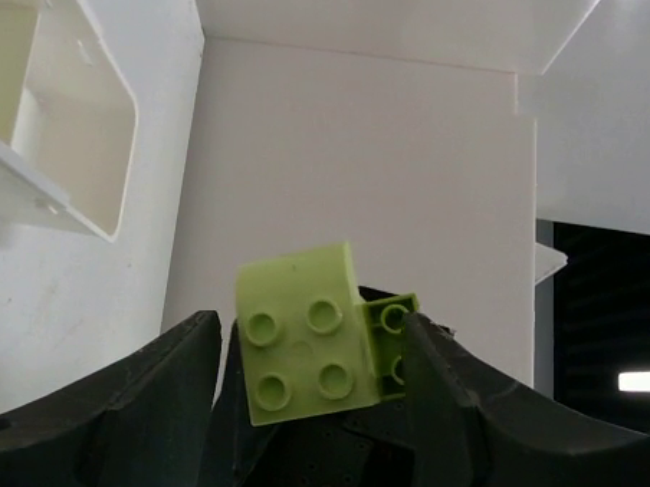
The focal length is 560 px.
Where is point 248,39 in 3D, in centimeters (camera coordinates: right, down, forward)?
(-12.0, -31.8, 88.9)

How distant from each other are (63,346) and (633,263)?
3398mm

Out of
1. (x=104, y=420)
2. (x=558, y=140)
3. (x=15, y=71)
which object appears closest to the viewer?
(x=104, y=420)

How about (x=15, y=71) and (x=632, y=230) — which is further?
(x=632, y=230)

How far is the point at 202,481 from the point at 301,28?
767 mm

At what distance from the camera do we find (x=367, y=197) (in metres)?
0.847

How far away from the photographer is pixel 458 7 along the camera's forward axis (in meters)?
0.775

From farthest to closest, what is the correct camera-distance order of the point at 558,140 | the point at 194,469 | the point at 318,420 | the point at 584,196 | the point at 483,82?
the point at 584,196
the point at 558,140
the point at 483,82
the point at 318,420
the point at 194,469

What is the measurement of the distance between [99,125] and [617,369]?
3497 millimetres

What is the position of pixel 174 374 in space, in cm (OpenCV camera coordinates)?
(-2.8, 2.5, 10.5)

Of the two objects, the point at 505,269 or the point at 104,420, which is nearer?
the point at 104,420

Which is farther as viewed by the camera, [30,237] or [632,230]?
[632,230]

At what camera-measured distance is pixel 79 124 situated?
1.207ft

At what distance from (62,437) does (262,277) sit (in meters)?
0.091

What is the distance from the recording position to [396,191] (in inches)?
33.56

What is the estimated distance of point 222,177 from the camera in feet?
2.750

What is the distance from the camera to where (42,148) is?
1.189 ft

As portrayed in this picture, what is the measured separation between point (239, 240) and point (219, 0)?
341 millimetres

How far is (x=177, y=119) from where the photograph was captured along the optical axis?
2.411 ft

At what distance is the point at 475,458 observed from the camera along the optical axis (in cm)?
7.3

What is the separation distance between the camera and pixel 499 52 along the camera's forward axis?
86.4cm

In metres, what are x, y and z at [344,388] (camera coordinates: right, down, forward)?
(0.005, 0.038, 0.145)

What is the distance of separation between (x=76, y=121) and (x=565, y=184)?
1.200 meters
